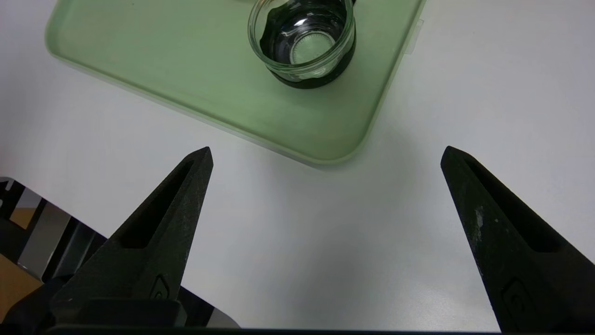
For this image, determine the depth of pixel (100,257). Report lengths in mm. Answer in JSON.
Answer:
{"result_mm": 68}
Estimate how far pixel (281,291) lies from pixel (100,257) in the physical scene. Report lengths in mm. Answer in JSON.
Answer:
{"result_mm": 189}
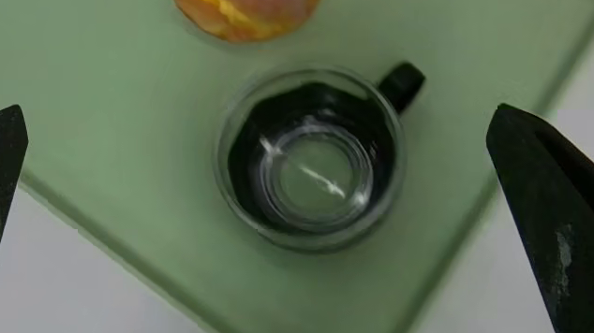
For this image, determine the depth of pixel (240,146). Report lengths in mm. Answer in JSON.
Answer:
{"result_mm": 261}
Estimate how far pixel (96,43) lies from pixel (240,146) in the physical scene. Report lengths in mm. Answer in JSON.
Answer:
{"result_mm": 126}
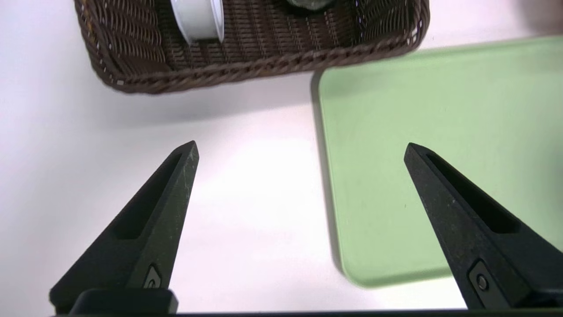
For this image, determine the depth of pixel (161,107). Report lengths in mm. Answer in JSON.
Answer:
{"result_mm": 341}
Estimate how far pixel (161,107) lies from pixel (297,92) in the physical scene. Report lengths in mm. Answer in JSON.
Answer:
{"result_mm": 166}
